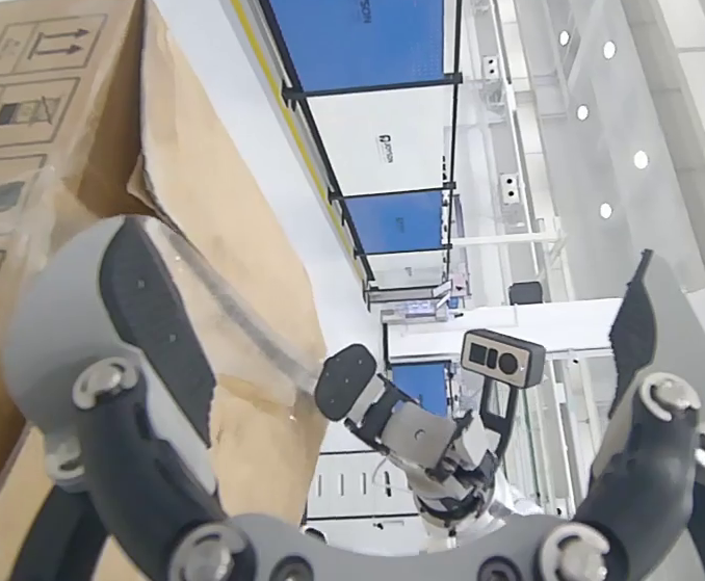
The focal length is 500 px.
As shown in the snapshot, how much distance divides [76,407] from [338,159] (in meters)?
3.94

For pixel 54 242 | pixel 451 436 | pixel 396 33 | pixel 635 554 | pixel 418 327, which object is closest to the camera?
pixel 635 554

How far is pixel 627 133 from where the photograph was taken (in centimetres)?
670.7

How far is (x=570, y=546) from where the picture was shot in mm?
64

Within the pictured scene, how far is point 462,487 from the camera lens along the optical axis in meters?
0.39

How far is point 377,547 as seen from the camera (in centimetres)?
299.7

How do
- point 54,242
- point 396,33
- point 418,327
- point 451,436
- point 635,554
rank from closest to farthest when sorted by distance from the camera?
point 635,554 < point 54,242 < point 451,436 < point 396,33 < point 418,327

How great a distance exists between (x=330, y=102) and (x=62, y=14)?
3.24 meters

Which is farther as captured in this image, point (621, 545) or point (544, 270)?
point (544, 270)

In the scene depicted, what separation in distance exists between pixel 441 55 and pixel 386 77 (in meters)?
0.38

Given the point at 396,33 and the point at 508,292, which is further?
the point at 508,292

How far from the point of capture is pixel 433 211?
469.9 cm

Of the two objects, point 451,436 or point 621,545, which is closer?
point 621,545

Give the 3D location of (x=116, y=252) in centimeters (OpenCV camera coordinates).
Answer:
(-4.2, -0.7, 9.1)

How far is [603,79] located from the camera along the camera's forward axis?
692.1cm

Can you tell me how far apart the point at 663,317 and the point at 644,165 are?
788.6 cm

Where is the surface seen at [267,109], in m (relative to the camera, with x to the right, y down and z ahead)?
(-0.492, -1.051, 2.828)

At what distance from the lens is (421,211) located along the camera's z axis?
4698mm

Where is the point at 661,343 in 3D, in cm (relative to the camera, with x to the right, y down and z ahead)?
(5.7, 1.0, 8.8)

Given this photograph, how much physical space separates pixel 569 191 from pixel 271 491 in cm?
804.4

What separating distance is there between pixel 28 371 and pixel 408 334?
6.93 meters

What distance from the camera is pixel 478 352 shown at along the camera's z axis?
1.407ft

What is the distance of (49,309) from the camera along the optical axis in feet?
0.28
